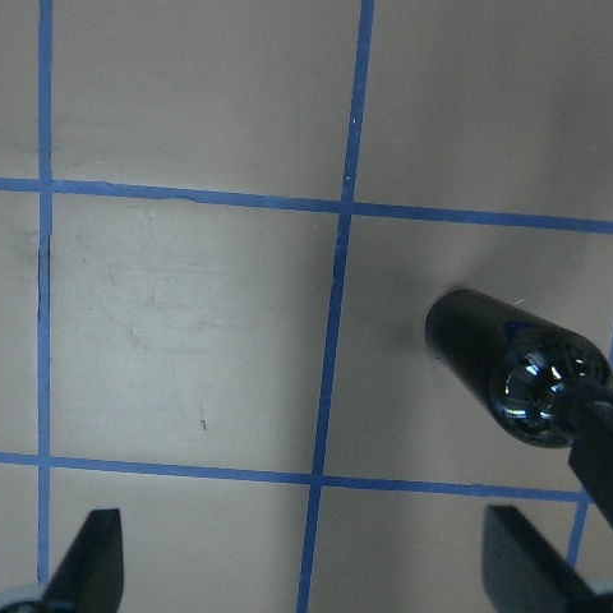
Operator: The bottle near x=517, y=364 within 42 cm of the fingers' ends? (Y/N)
Robot: Y
